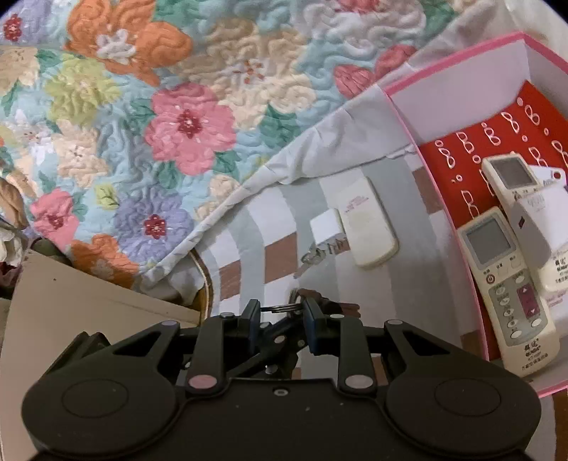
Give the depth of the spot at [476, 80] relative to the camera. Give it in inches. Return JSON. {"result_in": 7.3}
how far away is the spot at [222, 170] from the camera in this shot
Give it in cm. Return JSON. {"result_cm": 39.5}
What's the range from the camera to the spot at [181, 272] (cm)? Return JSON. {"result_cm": 56.2}
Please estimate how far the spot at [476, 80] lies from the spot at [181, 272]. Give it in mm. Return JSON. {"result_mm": 625}
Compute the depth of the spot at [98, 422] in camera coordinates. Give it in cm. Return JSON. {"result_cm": 3.6}
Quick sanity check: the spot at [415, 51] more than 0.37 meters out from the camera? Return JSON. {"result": false}
